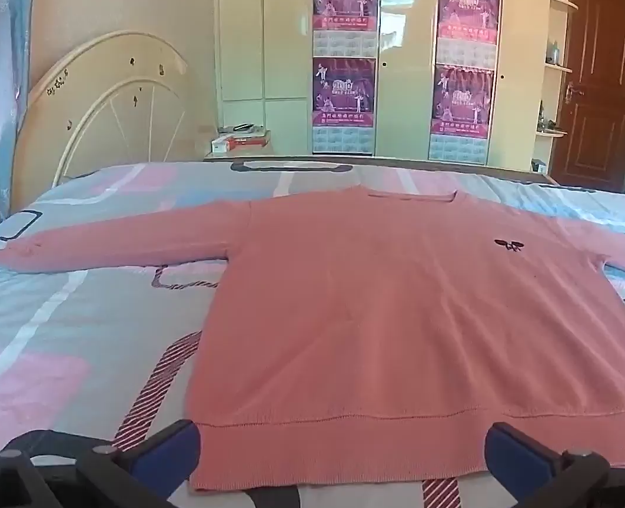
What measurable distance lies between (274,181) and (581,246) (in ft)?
1.85

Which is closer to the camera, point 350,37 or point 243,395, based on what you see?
point 243,395

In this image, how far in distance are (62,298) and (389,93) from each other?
8.662 ft

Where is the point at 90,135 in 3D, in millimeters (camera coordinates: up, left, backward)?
(421, 743, -1309)

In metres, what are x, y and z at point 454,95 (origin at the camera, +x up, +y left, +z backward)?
(1.091, -0.914, -2.700)

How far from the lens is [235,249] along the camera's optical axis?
581 mm

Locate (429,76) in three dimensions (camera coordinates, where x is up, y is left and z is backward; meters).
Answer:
(1.193, -0.738, -2.665)

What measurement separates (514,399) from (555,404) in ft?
0.14

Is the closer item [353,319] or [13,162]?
[353,319]

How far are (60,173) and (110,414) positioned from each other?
1094 mm

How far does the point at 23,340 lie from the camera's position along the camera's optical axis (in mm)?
414

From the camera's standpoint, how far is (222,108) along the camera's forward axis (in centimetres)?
285.7

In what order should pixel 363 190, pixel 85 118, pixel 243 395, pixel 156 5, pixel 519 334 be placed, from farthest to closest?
pixel 156 5
pixel 85 118
pixel 363 190
pixel 519 334
pixel 243 395

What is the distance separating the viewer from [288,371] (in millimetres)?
379

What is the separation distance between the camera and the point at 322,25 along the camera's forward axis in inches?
101.25

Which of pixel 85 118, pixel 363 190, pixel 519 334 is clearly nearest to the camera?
pixel 519 334

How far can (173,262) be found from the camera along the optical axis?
0.56m

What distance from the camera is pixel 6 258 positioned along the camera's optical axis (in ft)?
1.88

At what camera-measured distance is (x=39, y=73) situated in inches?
41.43

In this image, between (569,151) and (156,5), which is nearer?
(156,5)

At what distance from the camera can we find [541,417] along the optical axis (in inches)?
12.86

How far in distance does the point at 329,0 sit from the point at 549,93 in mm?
1777

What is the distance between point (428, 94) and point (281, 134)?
1.02 m
